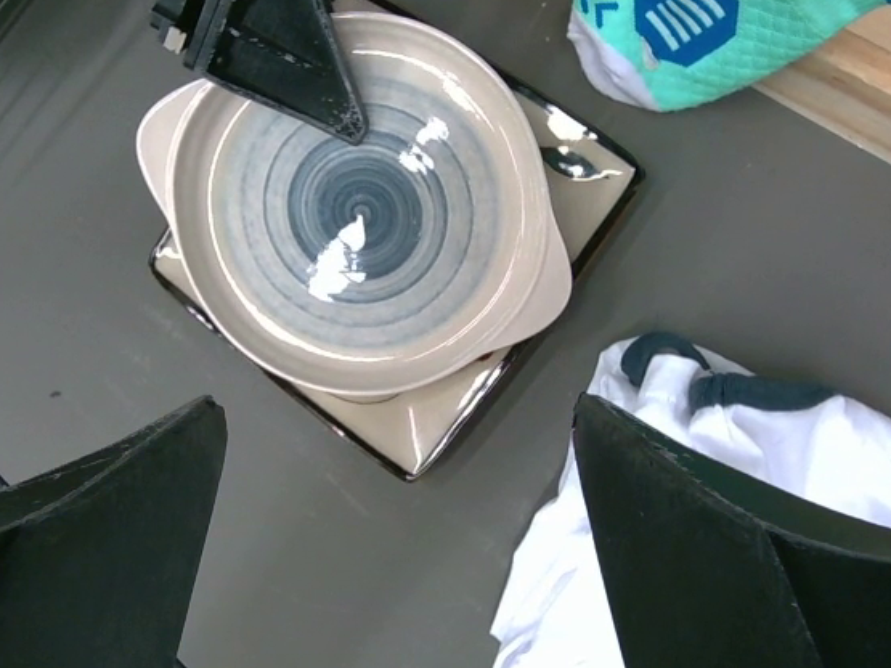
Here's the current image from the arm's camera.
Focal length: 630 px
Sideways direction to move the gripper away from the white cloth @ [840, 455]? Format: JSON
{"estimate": "left"}
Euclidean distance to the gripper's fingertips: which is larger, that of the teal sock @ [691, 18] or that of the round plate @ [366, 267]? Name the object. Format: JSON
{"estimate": "teal sock"}
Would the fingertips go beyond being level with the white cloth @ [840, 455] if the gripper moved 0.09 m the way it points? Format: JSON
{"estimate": true}
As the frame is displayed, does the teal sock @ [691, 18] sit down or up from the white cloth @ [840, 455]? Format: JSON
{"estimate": "up"}
